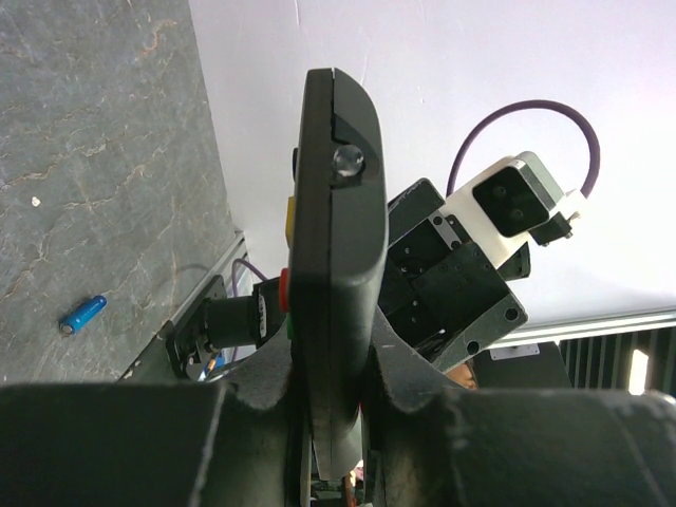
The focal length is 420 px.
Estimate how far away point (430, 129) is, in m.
0.743
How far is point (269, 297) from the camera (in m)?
0.483
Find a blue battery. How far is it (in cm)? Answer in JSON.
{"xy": [74, 322], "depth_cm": 27.5}
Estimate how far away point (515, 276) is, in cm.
34.0
